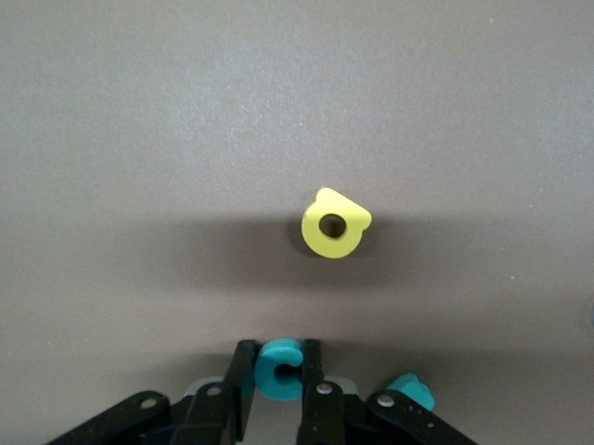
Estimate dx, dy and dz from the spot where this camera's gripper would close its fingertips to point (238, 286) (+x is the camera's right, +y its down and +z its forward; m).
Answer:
(-0.016, -0.037, -0.011)

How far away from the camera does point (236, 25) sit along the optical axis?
0.459ft

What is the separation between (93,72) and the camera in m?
0.141

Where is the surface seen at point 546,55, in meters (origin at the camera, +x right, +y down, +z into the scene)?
(0.099, -0.069, 0.143)

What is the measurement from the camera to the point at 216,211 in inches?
5.86

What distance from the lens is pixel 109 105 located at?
0.468ft

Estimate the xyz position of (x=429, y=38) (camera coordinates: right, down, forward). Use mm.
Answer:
(51, -75, 142)

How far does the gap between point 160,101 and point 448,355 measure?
16.3cm

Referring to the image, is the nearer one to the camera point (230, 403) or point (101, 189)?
point (230, 403)

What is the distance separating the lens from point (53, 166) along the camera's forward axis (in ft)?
0.476

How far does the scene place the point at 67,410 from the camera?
6.19 inches

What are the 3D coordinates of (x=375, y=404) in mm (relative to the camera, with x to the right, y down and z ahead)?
(23, 54, 108)

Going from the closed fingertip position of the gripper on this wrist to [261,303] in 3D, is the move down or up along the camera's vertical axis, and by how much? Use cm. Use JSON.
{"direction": "up", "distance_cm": 2.9}

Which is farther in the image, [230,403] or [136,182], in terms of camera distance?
[136,182]

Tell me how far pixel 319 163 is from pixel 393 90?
4.1cm

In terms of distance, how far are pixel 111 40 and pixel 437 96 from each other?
0.131 m

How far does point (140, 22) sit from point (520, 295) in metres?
0.193

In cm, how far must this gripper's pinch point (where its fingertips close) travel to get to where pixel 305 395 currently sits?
5.0

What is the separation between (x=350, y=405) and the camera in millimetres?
117

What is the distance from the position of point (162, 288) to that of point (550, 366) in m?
0.174

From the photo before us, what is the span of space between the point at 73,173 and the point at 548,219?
7.82 inches

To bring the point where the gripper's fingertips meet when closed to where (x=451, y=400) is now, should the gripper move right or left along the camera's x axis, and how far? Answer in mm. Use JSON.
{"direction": "right", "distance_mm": 79}

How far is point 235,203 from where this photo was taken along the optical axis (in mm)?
149

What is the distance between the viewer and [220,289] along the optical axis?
153 mm
